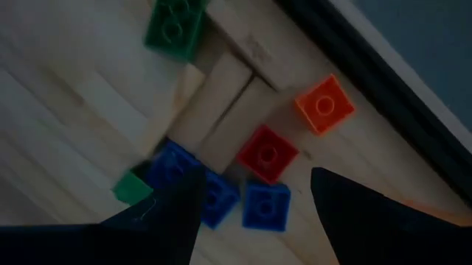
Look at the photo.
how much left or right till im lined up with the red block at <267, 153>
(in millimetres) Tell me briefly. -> It comes to 10 mm right.
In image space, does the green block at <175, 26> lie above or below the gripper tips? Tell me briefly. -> The green block at <175, 26> appears above the gripper tips in the photo.
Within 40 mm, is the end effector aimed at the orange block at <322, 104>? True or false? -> false
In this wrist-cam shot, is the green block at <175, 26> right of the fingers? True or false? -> false
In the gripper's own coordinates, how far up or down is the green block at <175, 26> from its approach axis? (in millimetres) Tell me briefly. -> It's 67 mm up.
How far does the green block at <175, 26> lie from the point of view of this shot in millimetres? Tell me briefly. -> Close to 160 mm.
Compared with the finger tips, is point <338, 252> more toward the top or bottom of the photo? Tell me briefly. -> Point <338, 252> is closer to the bottom edge than the finger tips.
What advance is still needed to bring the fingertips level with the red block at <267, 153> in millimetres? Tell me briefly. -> 59 mm.
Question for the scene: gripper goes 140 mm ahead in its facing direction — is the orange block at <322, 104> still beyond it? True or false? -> false
